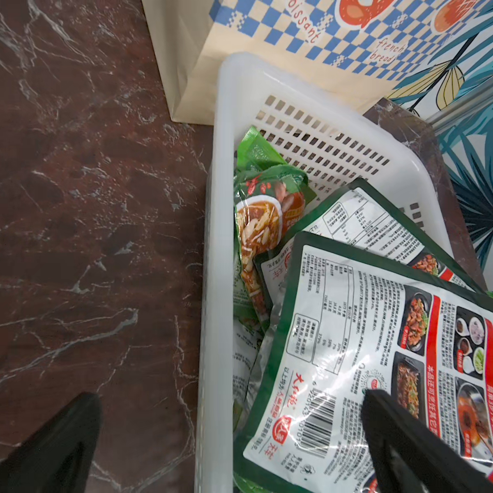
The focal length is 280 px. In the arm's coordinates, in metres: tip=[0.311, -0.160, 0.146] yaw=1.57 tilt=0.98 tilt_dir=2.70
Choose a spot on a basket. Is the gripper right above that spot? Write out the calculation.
Basket: pixel (208, 298)
Going straight down, the gripper lands at: (133, 383)
Gap right in the picture ~ 0.009 m
Gap up in the picture ~ 0.041 m
Picture right, in the arm's axes = (cos(yaw), sin(yaw)) = (cos(1.57), sin(1.57)) = (0.001, 1.000)
Picture up, in the arm's axes = (-sin(yaw), cos(yaw)) = (-1.000, 0.001)
Move = gap right * picture right + gap up * picture up = 0.009 * (0.001, 1.000) + 0.041 * (-1.000, 0.001) = (-0.041, 0.009) m
Goal = tip + move = (0.311, -0.160) + (-0.041, 0.009) = (0.270, -0.151) m
Length of the move = sqrt((-0.041)**2 + 0.009**2) = 0.042 m
Lined up (within 0.02 m)? 0.042 >= 0.02, so no
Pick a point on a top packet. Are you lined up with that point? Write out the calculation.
Top packet: pixel (391, 342)
Going straight down, the gripper lands at: (133, 383)
Gap right in the picture ~ 0.143 m
Gap up in the picture ~ 0.023 m
Picture right, in the arm's axes = (cos(yaw), sin(yaw)) = (cos(1.57), sin(1.57)) = (0.001, 1.000)
Picture up, in the arm's axes = (-sin(yaw), cos(yaw)) = (-1.000, 0.001)
Move = gap right * picture right + gap up * picture up = 0.143 * (0.001, 1.000) + 0.023 * (-1.000, 0.001) = (-0.023, 0.143) m
Goal = tip + move = (0.311, -0.160) + (-0.023, 0.143) = (0.288, -0.017) m
Length of the move = sqrt((-0.023)**2 + 0.143**2) = 0.145 m
Lined up (within 0.02 m)? 0.145 >= 0.02, so no
